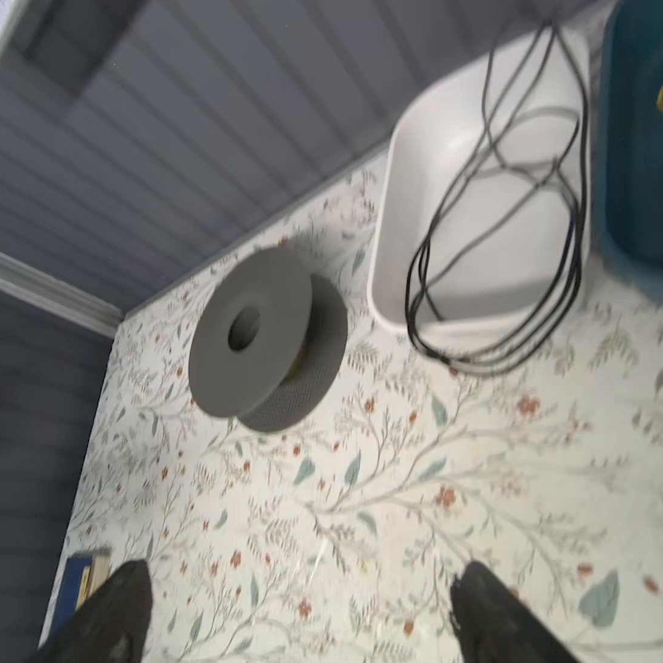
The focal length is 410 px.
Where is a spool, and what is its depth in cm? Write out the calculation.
Pixel: (266, 355)
Edges: (232, 417), (305, 270)
Size in pixels = sqrt((305 - 232)^2 + (417 - 270)^2) = 164 px
Actual size ≈ 16.1 cm
Depth = focal length * actual size / size in pixels = 410 * 16.1 / 164 = 40.3 cm
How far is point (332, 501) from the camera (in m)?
0.39
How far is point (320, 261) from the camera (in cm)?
51.9
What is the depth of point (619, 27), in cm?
29.3
